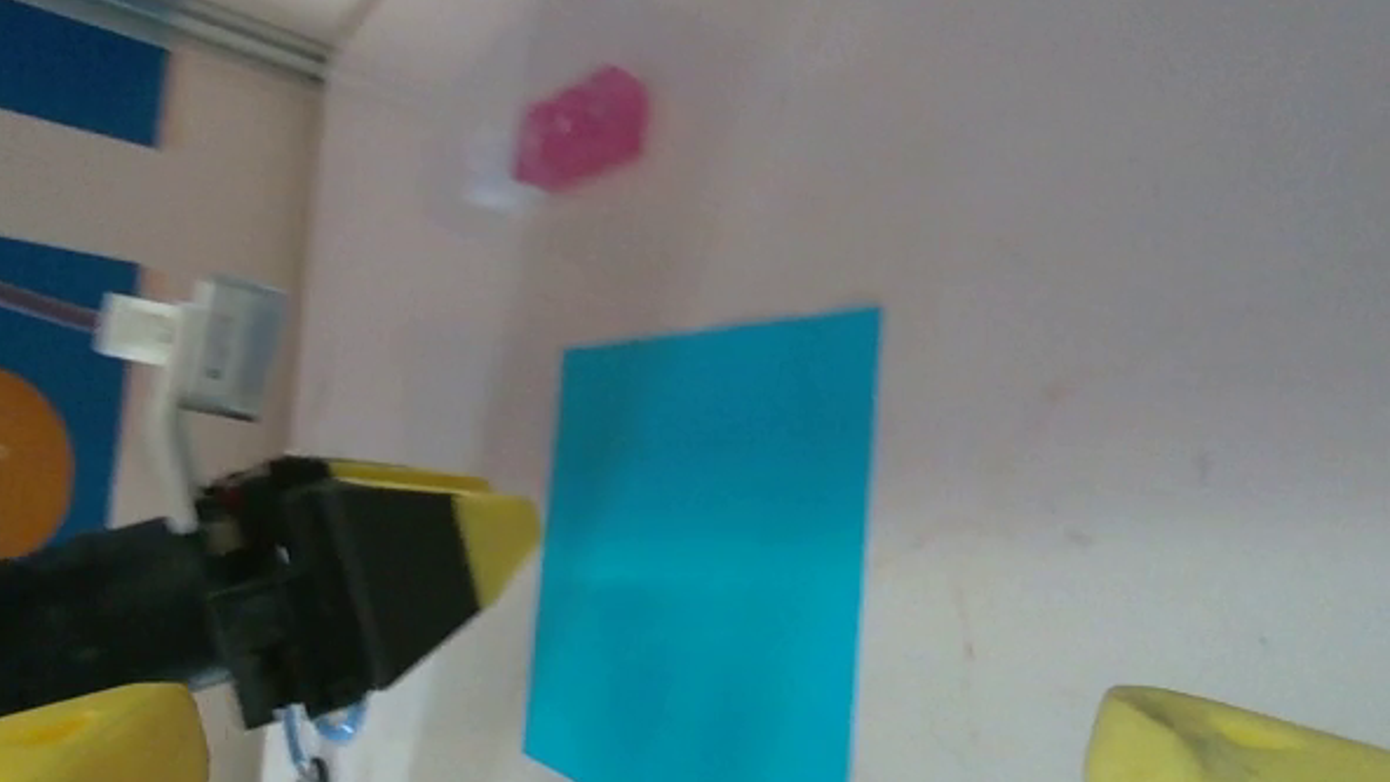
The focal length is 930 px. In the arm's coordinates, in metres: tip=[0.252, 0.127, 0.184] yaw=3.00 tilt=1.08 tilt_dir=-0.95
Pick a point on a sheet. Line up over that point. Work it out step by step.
Sheet: pixel (710, 567)
Spot straight below the gripper: (1287, 674)
Error right in the image: about -0.189 m
Error up in the image: about 0.030 m
Image right, in the arm's axes = (cos(yaw), sin(yaw)) = (cos(3.00), sin(3.00)) = (-0.990, 0.141)
Image up, in the arm's axes = (-sin(yaw), cos(yaw)) = (-0.141, -0.990)
Move = error right * image right + error up * image up = -0.189 * (-0.990, 0.141) + 0.030 * (-0.141, -0.990) = (0.183, -0.056) m
Target = tip + move = (0.252, 0.127) + (0.183, -0.056) = (0.435, 0.071) m
Length of the move = sqrt(0.183^2 + (-0.056)^2) = 0.191 m
Lined up to begin with (within 0.02 m)? 0.191 >= 0.02, so no
